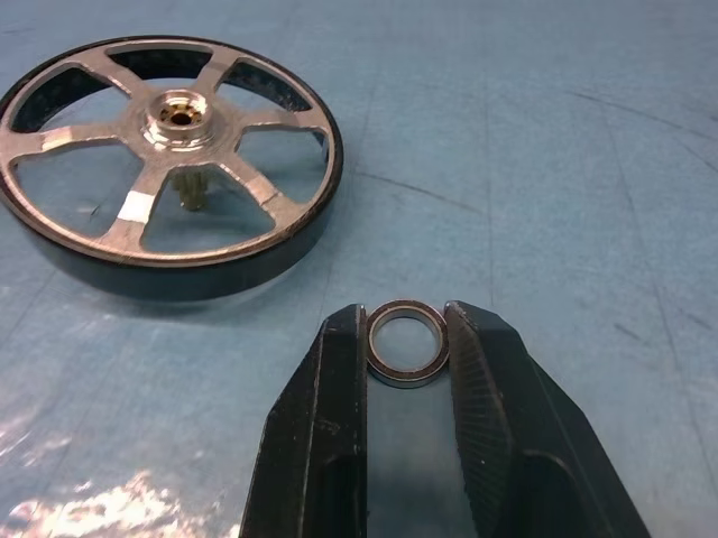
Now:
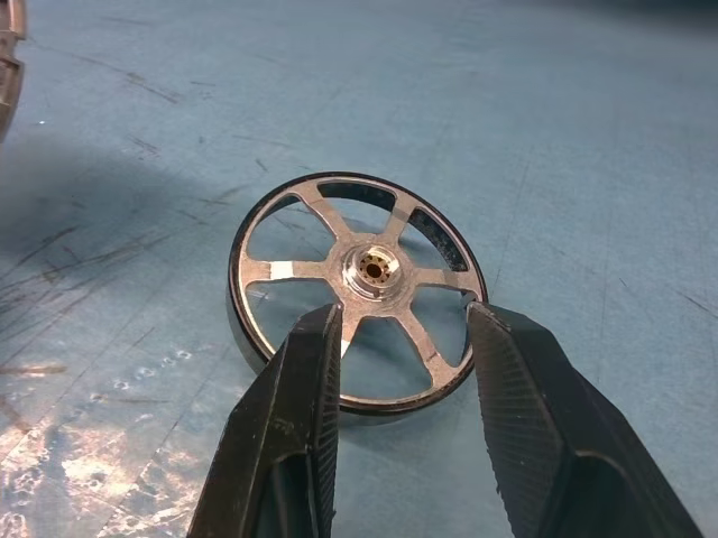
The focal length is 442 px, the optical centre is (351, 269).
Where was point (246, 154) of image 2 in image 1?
hidden
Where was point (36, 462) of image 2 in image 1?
out of view
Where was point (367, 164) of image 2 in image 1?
hidden
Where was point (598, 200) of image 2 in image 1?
[469, 32]
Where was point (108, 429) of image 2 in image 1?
out of view
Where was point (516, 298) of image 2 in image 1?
[387, 140]
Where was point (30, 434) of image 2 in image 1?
out of view
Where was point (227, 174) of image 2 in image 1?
hidden
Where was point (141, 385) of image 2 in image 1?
out of view
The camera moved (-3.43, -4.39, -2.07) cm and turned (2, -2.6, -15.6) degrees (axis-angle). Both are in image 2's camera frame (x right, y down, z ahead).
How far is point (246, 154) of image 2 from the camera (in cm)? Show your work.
In image 1: hidden, so can't triangulate
Depth ~ 21.5 cm
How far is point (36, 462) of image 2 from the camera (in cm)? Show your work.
In image 1: out of view, so can't triangulate
Depth ~ 12.2 cm
